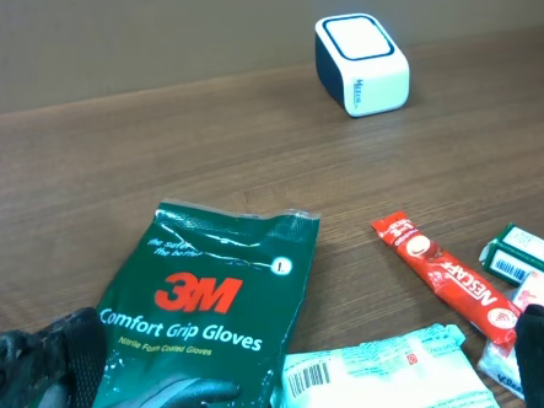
| the green packet located at 198,309 forward distance from tips along the approach axis | 12.2cm |
| lateral gap from the fingertips to the small white box located at 359,58 | right: 5.3cm |
| the small white box located at 359,58 forward distance from tips along the approach axis | 41.5cm |
| the green packet located at 198,309 horizontal offset from tool tip | left: 7.3cm |
